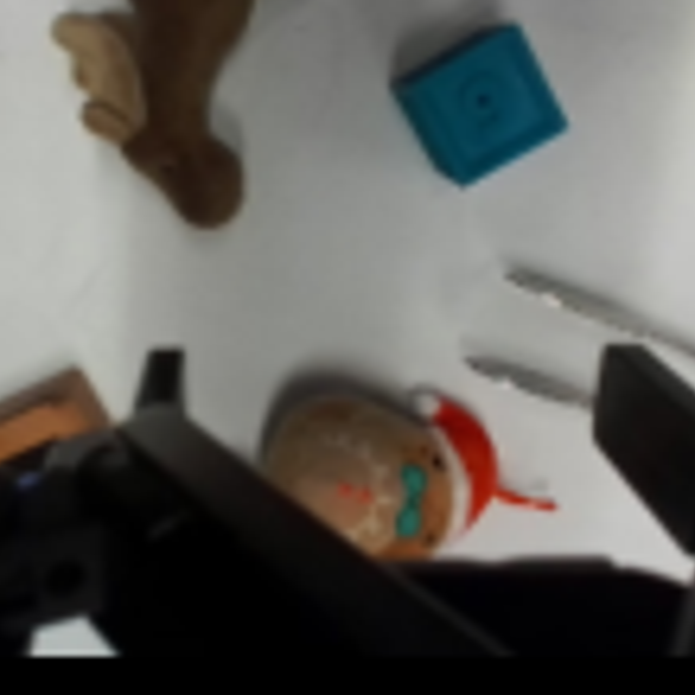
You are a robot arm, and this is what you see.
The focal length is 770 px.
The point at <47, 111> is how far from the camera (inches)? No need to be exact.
15 inches

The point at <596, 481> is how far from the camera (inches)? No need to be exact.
19 inches

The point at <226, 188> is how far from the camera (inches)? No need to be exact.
14 inches

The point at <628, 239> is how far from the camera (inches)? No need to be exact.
17 inches

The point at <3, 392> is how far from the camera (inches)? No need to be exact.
17 inches

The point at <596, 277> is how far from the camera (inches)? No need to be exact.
18 inches

